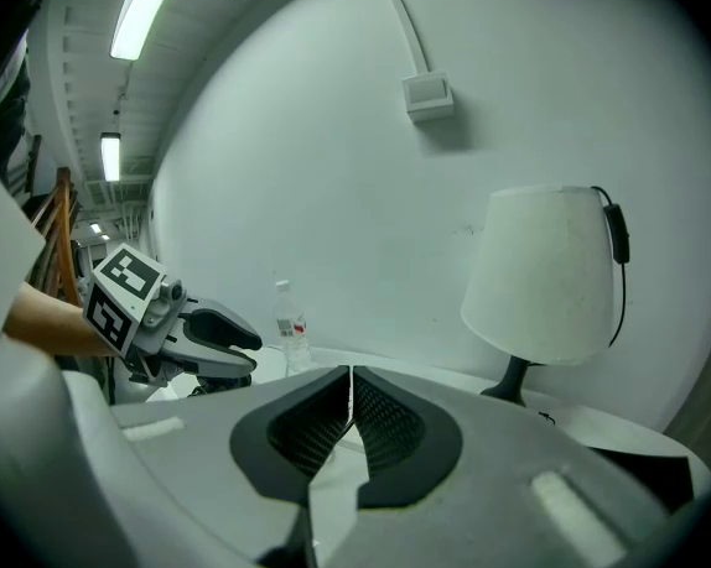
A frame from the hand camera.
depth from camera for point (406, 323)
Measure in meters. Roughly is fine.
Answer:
about 0.41 m
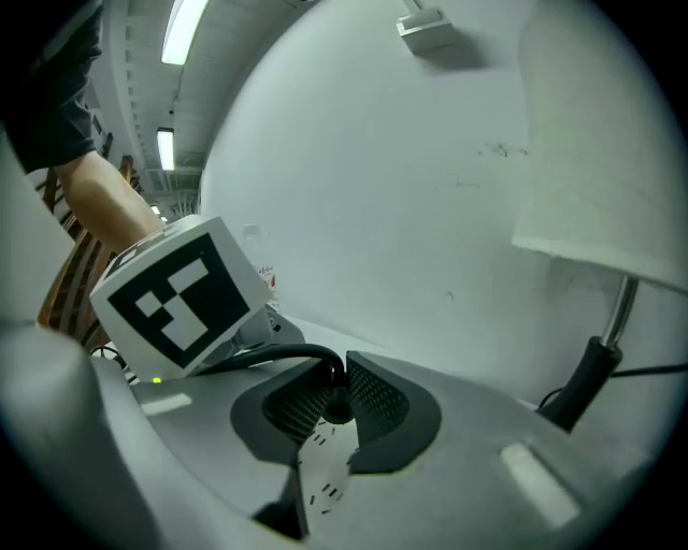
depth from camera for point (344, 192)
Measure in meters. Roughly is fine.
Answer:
about 0.27 m
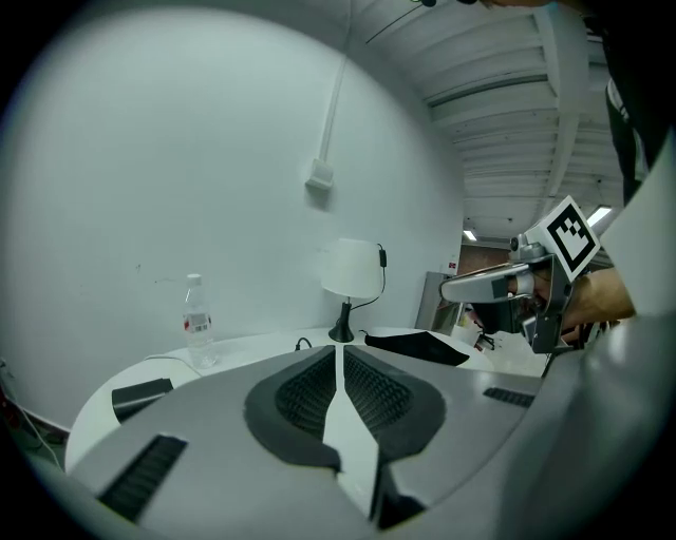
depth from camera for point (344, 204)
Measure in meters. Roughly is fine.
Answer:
about 0.60 m
